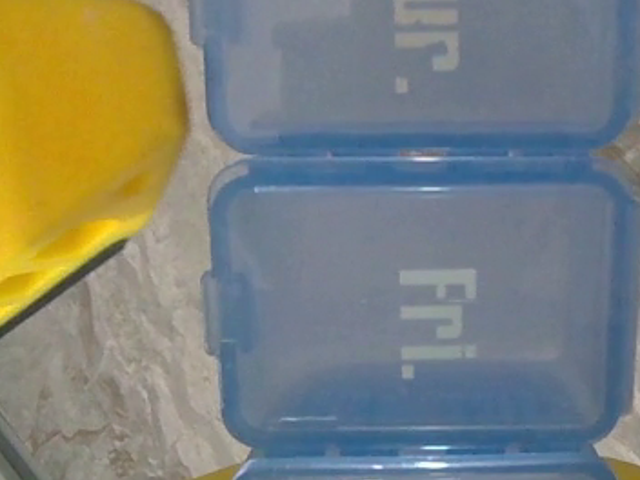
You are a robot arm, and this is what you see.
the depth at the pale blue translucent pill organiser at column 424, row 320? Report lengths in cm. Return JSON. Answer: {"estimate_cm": 6.5}
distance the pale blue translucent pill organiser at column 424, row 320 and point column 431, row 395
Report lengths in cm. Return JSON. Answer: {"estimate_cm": 0.7}
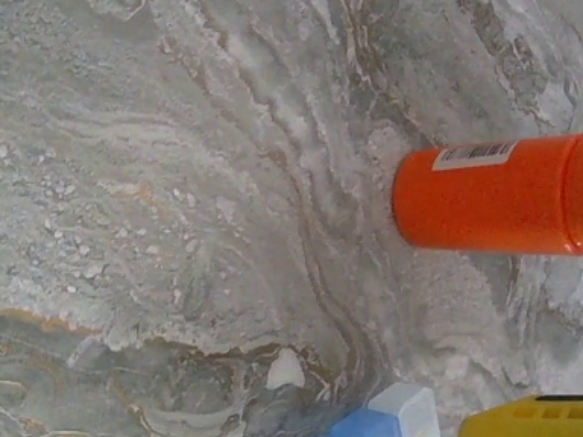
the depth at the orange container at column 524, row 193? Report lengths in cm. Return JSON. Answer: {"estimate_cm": 24.6}
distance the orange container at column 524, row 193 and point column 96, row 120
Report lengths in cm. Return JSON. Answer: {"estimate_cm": 16.9}
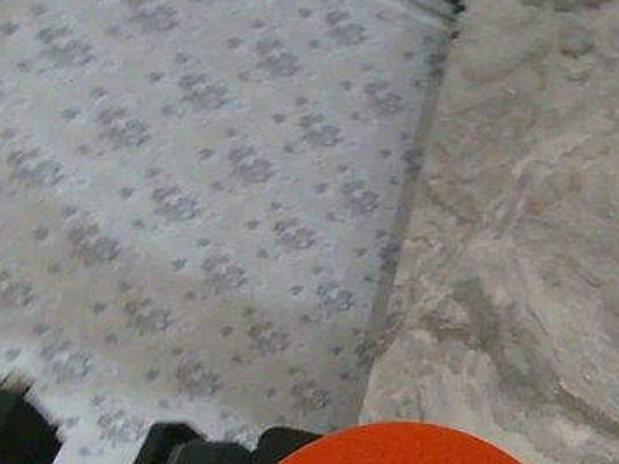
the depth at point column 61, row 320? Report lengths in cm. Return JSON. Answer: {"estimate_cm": 67.8}
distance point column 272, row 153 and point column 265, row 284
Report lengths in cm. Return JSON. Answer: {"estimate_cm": 14.0}
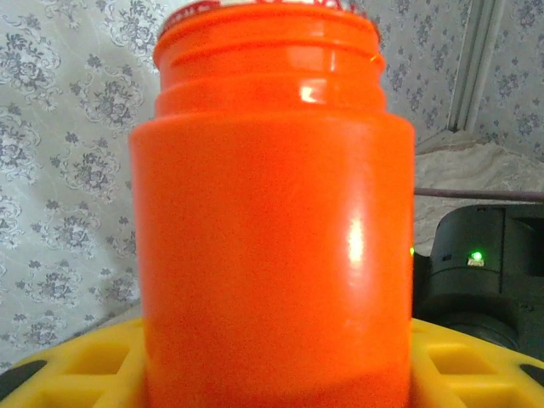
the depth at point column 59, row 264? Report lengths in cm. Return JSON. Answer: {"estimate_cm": 43.4}
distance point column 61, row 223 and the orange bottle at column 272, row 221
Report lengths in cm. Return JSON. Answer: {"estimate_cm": 44.8}
